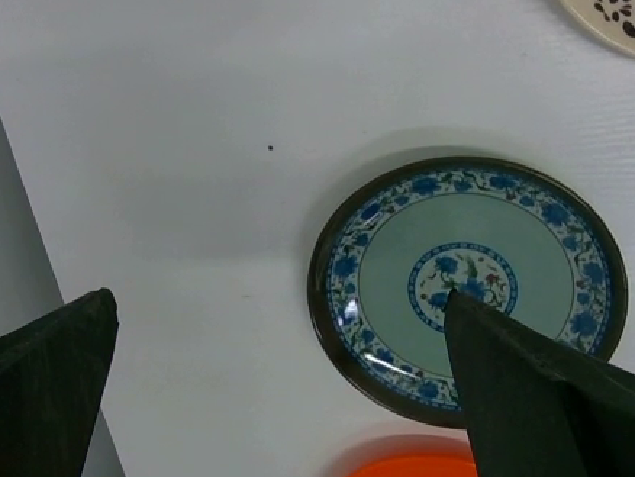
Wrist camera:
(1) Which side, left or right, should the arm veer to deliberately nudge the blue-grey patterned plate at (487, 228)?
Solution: right
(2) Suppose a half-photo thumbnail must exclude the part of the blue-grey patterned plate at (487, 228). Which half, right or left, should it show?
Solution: left
